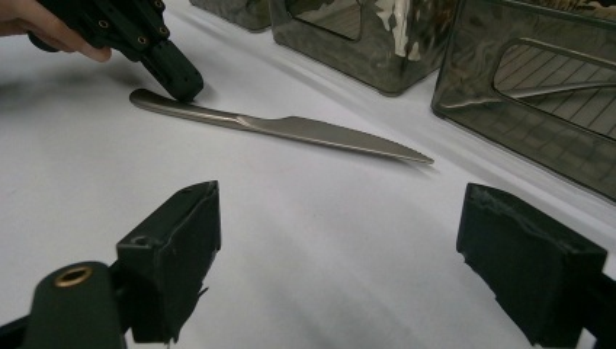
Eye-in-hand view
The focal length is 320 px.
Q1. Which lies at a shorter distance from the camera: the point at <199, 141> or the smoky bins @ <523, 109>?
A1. smoky bins @ <523, 109>

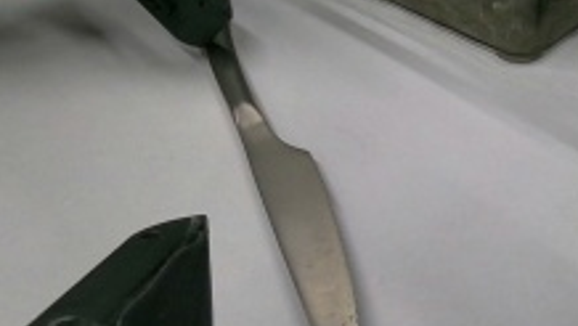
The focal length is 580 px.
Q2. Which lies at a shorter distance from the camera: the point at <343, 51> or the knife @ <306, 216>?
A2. knife @ <306, 216>

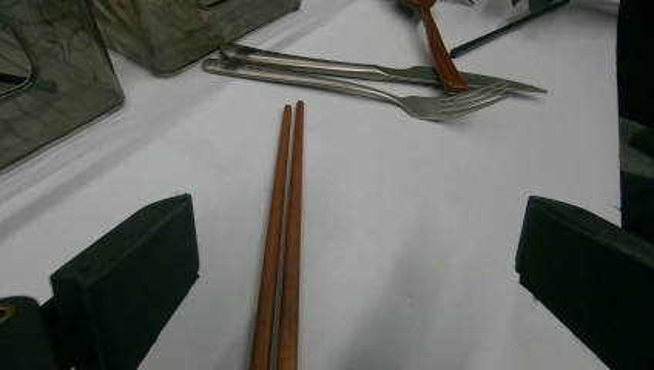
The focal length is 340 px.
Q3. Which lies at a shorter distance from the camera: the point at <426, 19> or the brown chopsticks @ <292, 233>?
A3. brown chopsticks @ <292, 233>

